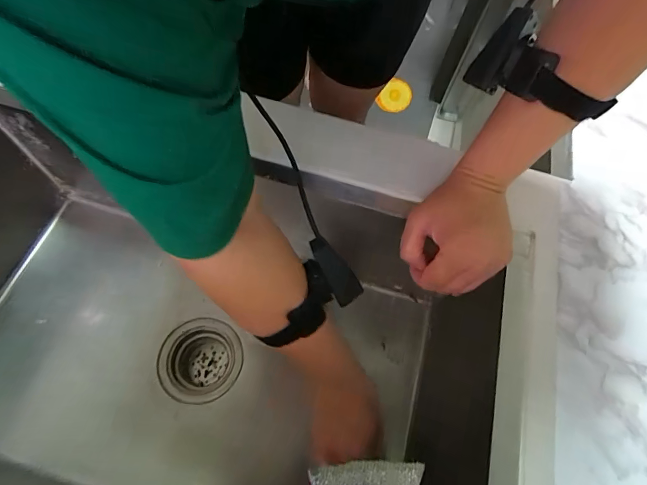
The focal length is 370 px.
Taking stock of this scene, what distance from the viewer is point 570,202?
39.8 cm

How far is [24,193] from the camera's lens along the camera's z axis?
0.514 metres

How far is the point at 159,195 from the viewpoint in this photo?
22.9 cm

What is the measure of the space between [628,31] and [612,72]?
28 mm

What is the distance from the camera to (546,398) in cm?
31.1

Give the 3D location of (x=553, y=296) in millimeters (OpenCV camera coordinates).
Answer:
(220, 52, 350)

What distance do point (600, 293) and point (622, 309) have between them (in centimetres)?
2.3

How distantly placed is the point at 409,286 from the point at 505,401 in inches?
8.37

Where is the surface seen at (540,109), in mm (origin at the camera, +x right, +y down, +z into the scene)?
(175, -108, 296)

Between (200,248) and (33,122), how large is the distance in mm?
341

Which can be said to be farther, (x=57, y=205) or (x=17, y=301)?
(x=57, y=205)

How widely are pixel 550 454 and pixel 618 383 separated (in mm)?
93

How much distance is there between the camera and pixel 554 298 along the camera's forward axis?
0.350 m

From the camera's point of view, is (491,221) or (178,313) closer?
(491,221)

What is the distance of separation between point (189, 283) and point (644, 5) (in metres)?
0.537

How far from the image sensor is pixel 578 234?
38.1cm

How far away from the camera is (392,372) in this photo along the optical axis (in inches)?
19.75

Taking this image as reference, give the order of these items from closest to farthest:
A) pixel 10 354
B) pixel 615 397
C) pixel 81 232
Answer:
pixel 615 397, pixel 10 354, pixel 81 232

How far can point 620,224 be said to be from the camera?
1.280ft

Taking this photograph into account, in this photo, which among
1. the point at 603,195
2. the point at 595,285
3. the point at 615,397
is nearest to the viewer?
the point at 615,397

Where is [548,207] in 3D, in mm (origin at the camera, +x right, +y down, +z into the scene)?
(242, -38, 393)

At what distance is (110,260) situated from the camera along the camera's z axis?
54.2 cm

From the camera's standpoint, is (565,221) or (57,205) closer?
(565,221)
